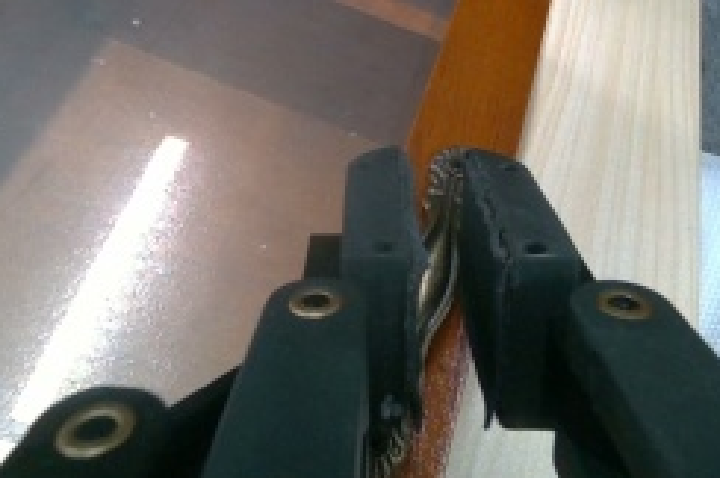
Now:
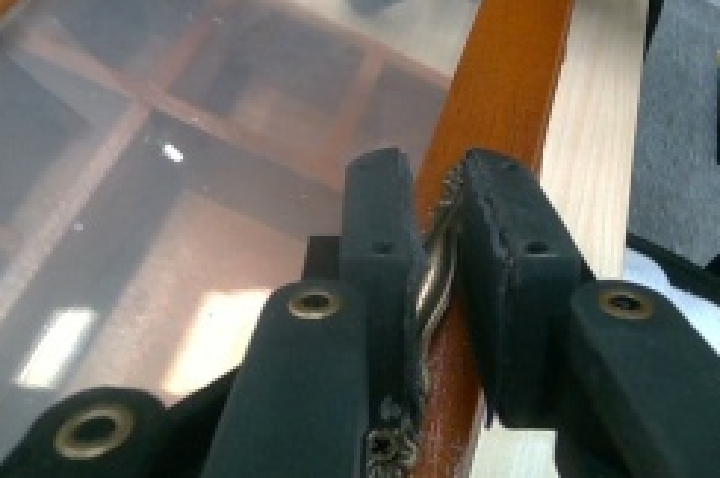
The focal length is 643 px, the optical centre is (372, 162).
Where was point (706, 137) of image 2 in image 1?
out of view
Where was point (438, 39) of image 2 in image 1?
out of view
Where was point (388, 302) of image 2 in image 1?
on the gripper
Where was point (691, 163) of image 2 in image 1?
out of view
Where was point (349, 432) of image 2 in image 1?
on the gripper
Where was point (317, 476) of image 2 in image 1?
on the gripper
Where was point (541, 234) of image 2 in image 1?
on the gripper
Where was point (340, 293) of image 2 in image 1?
on the gripper
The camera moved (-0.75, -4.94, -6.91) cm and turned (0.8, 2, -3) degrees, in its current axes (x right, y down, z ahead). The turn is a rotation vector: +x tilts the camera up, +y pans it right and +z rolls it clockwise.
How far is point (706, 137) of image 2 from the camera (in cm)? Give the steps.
Match in image 1: out of view, so can't triangulate
Depth by eye ≈ 146.8 cm
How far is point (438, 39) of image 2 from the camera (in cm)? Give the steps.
Match in image 1: out of view, so can't triangulate
Depth by eye ≈ 19.6 cm
